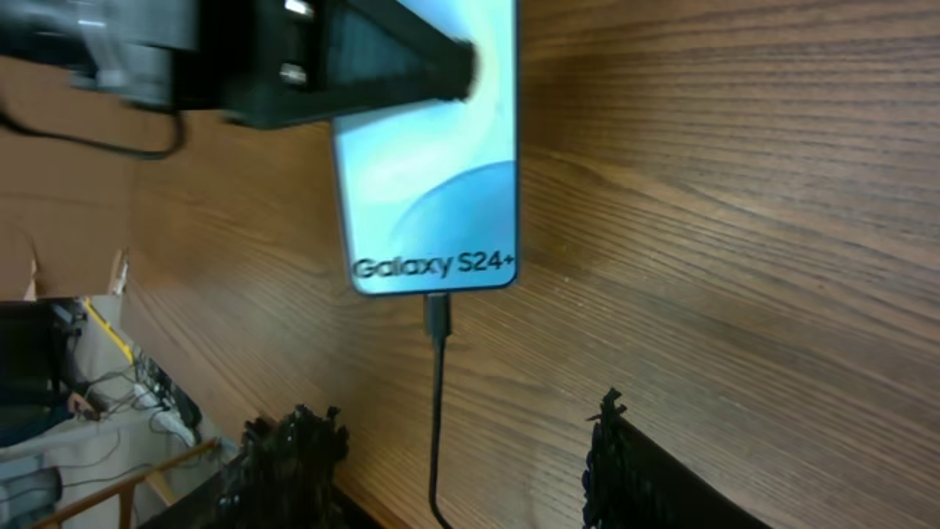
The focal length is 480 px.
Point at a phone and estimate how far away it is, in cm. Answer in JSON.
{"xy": [426, 155], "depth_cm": 19.9}
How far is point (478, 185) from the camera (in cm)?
20.5
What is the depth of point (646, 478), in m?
0.068
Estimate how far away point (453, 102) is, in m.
0.193
